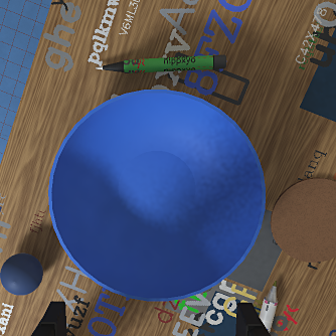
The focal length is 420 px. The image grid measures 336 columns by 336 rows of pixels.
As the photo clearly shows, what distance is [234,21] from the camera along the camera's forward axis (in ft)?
1.331

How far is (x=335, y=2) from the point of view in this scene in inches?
15.91

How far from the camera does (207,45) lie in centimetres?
40.9

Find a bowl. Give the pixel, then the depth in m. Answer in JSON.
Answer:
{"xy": [157, 195], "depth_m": 0.425}

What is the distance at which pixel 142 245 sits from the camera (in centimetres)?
42.7

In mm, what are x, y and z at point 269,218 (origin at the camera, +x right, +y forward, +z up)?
(104, 433, -52)

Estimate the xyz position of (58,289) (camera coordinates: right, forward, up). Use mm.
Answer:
(-120, 444, -132)

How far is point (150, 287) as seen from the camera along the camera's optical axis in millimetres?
400

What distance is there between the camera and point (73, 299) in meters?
0.445

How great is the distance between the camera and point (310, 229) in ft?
1.414

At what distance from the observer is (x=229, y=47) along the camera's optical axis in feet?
1.342

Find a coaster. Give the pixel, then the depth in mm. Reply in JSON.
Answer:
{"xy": [315, 220], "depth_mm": 429}

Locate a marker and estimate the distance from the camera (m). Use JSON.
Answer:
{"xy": [167, 64], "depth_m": 0.399}

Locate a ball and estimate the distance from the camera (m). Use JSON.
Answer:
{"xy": [21, 274], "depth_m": 0.399}
